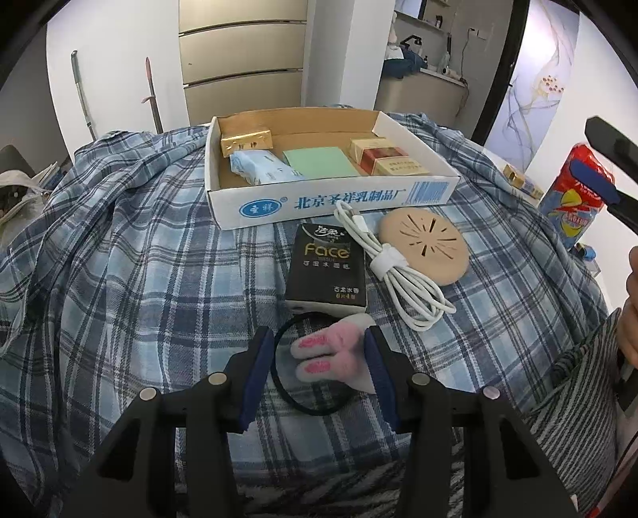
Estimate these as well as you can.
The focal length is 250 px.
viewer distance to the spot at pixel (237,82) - 29.9 inches.
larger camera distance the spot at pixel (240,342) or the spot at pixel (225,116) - The spot at pixel (225,116).
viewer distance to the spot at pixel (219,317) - 5.7 inches.
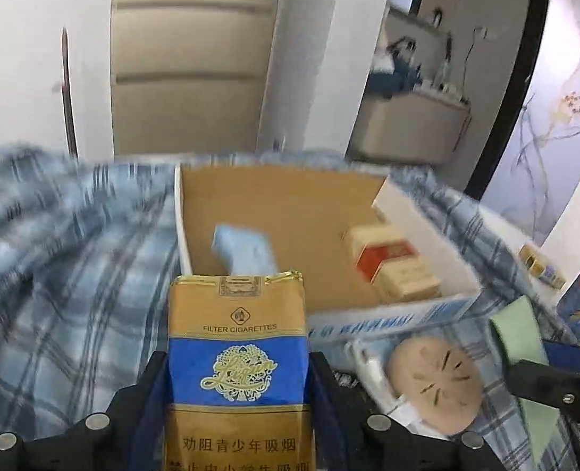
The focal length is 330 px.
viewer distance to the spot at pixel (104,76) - 45.2 inches.
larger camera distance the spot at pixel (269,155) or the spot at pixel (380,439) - The spot at pixel (269,155).
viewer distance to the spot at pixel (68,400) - 5.1 inches.
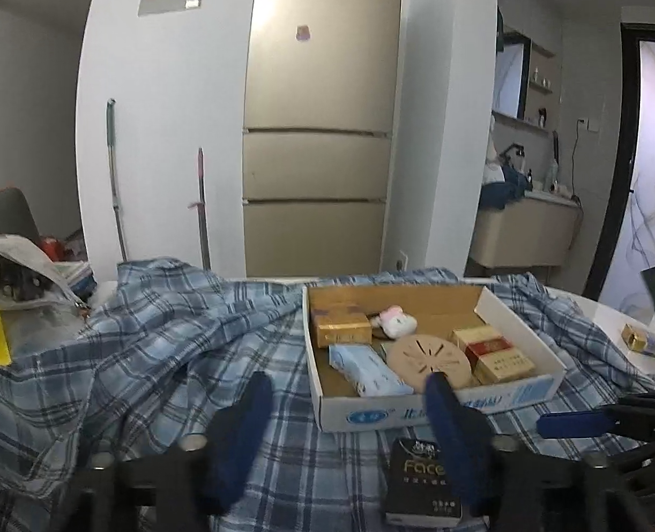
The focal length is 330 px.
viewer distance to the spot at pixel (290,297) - 16.5 inches.
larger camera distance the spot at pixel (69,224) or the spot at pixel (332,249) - The spot at pixel (69,224).
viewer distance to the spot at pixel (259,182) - 42.6 inches.
